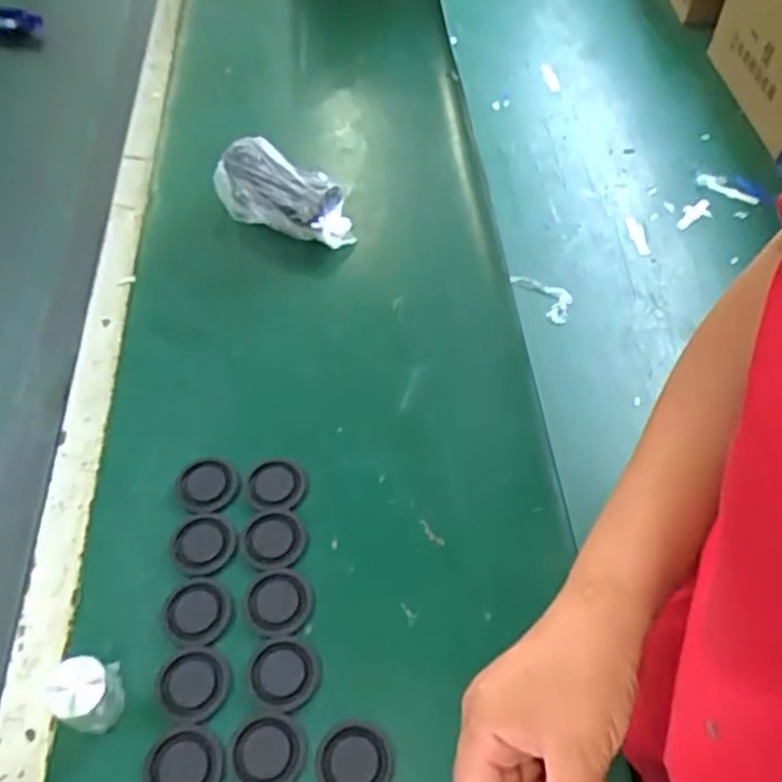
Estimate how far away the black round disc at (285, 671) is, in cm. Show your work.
Edge pixels: (285, 639), (285, 712)
True size ≈ 4.7 cm
Size in pixels = 712 − 639 = 73 px
Focal length ≈ 730 px
Depth = focal length × true size / size in pixels = 730 × 4.7 / 73 = 47.0 cm
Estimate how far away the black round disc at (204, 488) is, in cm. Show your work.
Edge pixels: (177, 485), (239, 485)
True size ≈ 4.7 cm
Size in pixels = 239 − 177 = 62 px
Depth = focal length × true size / size in pixels = 730 × 4.7 / 62 = 55.3 cm
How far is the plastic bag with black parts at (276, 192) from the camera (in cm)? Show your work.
Edge pixels: (219, 160), (356, 242)
True size ≈ 15.6 cm
Size in pixels = √((356 − 219)² + (242 − 160)²) = 160 px
Depth = focal length × true size / size in pixels = 730 × 15.6 / 160 = 71.2 cm
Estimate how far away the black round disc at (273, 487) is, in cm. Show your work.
Edge pixels: (247, 484), (307, 484)
True size ≈ 4.5 cm
Size in pixels = 307 − 247 = 60 px
Depth = focal length × true size / size in pixels = 730 × 4.5 / 60 = 54.8 cm
